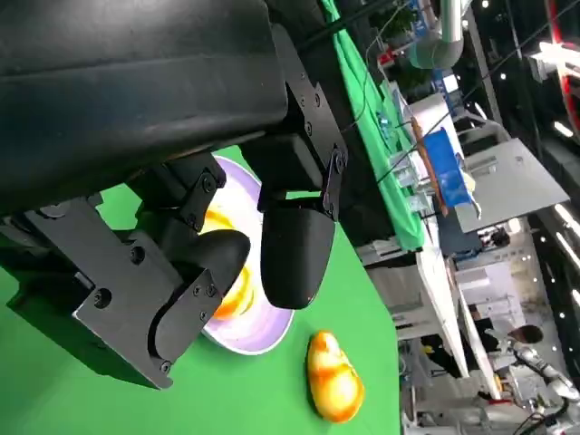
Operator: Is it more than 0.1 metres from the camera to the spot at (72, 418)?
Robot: yes
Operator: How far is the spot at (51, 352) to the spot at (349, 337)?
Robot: about 0.450 metres
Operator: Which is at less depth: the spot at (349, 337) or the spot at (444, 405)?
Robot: the spot at (349, 337)
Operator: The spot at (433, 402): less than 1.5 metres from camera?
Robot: no
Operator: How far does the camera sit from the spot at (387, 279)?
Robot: about 2.926 metres
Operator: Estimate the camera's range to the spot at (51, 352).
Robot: about 0.195 metres
